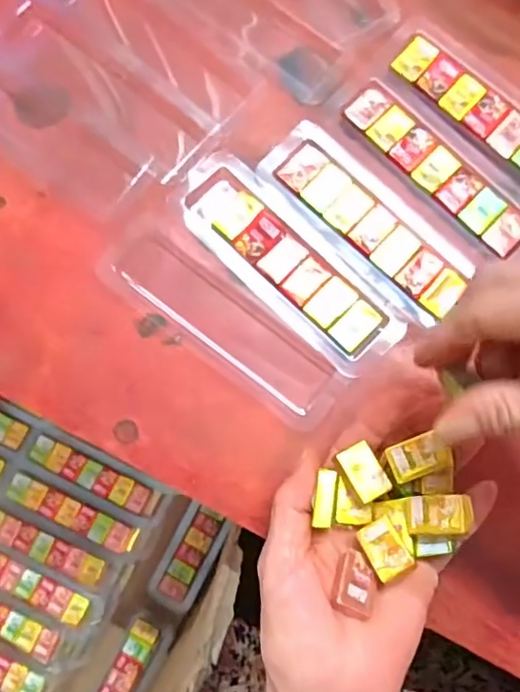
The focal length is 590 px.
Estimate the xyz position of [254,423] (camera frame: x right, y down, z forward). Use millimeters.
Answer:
(-3, 39, 296)

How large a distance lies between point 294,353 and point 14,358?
141 mm

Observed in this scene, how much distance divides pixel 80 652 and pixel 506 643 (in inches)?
18.88

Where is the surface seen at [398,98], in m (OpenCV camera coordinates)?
(0.077, -0.136, 0.336)

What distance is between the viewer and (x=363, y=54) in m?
0.342

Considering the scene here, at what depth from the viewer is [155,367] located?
0.306 meters

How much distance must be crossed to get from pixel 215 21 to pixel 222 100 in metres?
0.050

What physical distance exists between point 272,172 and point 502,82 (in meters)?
0.143

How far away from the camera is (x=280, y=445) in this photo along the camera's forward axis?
11.54 inches

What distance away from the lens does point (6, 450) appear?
0.568m

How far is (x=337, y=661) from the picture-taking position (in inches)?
9.05

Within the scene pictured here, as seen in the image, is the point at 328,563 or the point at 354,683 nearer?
the point at 354,683

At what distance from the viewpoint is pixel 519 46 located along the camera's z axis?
353mm

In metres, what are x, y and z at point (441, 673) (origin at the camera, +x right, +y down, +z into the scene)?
(0.119, 0.216, 0.370)

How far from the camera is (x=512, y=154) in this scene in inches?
13.02

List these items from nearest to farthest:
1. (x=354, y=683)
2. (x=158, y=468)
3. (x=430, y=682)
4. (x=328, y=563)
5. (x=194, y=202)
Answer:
(x=354, y=683)
(x=328, y=563)
(x=158, y=468)
(x=194, y=202)
(x=430, y=682)

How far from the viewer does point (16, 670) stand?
0.532 m

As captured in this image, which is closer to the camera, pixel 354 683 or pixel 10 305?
pixel 354 683

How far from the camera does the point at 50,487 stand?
55.3 cm

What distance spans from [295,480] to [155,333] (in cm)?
10.8

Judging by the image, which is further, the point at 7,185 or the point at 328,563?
the point at 7,185

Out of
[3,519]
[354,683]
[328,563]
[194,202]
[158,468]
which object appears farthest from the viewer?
[3,519]

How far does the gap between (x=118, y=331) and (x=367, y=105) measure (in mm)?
183
